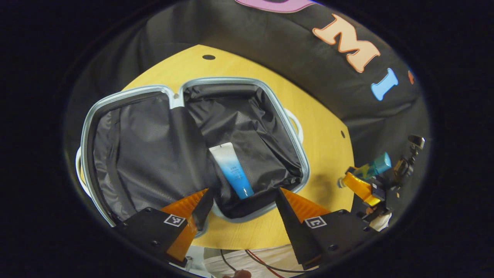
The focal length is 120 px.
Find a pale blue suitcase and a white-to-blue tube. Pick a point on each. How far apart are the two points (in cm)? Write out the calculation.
Pale blue suitcase: at (293, 143), depth ≈ 28.2 cm
White-to-blue tube: at (231, 168), depth ≈ 23.2 cm
Gap in the image plane ≈ 15.1 cm
Depth gap = 28.2 − 23.2 = 5.0 cm
Distance = √(gap in the image plane² + depth gap²) = √(15.1² + 5.0²) = 15.9 cm
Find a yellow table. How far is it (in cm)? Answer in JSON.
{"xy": [324, 127], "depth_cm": 52.1}
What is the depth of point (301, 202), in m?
0.10
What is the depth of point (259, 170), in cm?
27.1
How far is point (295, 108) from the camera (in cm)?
46.3
